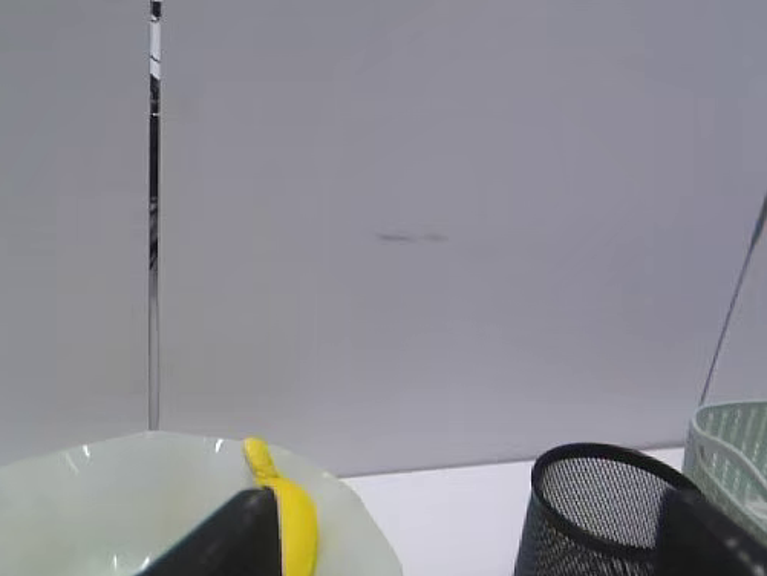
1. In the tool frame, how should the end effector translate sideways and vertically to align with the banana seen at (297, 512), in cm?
To center the banana seen at (297, 512) on the tool axis, the gripper moves 7.8 cm left and 14.1 cm down.
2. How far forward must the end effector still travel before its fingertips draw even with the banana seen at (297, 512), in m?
Depth-wise, along the approach, the banana seen at (297, 512) lies in front of the fingers by 0.217 m.
